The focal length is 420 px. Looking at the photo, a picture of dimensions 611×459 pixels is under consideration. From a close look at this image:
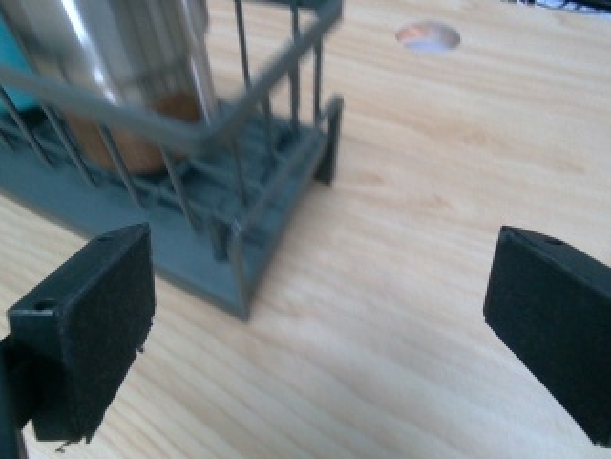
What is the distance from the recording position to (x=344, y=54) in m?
0.319

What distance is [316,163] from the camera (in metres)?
0.200

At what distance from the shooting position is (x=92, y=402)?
66 millimetres

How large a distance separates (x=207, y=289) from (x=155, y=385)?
0.143ft

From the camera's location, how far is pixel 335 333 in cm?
17.9

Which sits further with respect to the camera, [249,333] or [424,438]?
[249,333]

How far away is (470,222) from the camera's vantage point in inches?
8.49

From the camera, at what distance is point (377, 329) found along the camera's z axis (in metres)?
0.180

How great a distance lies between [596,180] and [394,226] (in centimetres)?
11.7

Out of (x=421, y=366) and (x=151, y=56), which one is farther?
(x=421, y=366)

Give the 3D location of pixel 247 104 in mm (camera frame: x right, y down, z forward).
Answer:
(-16, -34, 110)

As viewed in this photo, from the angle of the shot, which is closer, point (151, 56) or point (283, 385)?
point (151, 56)

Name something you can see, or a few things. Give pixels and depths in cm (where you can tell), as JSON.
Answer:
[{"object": "steel cup", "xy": [132, 58], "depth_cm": 13.5}, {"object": "rack", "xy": [161, 259]}]

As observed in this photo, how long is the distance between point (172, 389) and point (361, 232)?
11.4 centimetres

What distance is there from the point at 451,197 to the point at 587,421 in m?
0.164

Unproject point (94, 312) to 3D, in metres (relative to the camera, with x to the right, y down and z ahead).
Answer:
(-0.035, 0.014, 0.066)

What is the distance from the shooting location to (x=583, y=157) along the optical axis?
245 mm

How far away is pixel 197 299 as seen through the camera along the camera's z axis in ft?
0.617
